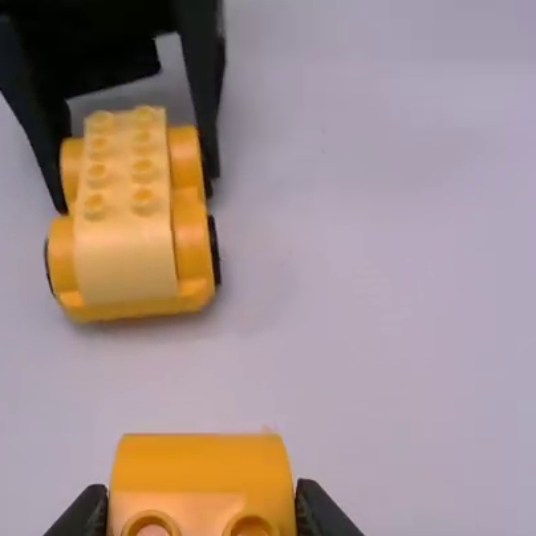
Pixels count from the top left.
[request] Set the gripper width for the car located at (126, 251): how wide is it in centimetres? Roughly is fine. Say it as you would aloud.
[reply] five centimetres
